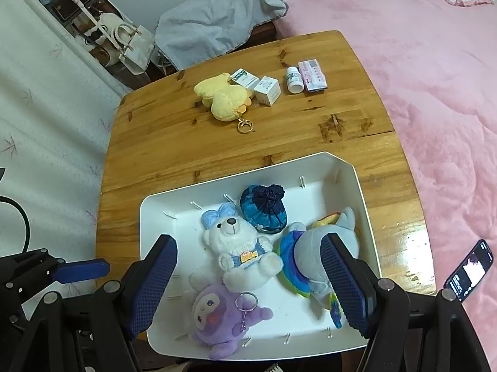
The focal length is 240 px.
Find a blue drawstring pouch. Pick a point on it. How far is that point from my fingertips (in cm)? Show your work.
Where the fingertips would meet: pixel (251, 239), depth ≈ 12.9 cm
Blue drawstring pouch: pixel (261, 206), depth ≈ 32.3 cm
Ahead = object depth - fingertip depth = 32.3 - 12.9 = 19.4 cm
Right of the fingertips ≈ 1.6 cm
Down from the fingertips ≈ 0.7 cm
Total distance = sqrt(ahead^2 + right^2 + down^2) = sqrt(19.4^2 + 1.6^2 + 0.7^2) = 19.5 cm
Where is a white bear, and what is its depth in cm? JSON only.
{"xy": [249, 261], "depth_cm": 29.4}
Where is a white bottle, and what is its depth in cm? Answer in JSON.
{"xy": [294, 78], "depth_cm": 42.0}
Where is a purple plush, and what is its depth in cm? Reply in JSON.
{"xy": [215, 314], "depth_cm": 26.0}
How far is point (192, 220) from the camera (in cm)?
39.8
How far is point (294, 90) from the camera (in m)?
0.43
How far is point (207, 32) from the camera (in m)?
0.82
